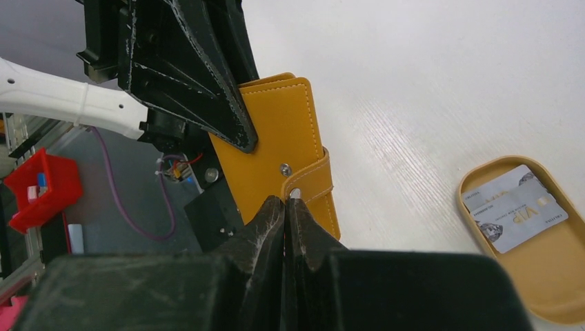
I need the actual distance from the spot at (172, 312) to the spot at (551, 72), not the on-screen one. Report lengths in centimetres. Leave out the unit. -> 54
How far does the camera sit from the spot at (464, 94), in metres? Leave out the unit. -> 0.44
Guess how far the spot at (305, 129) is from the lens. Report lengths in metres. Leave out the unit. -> 0.16
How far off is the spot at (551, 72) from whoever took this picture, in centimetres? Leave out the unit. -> 40
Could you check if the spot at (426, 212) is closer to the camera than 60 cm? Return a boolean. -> true
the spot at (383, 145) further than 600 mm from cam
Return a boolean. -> false
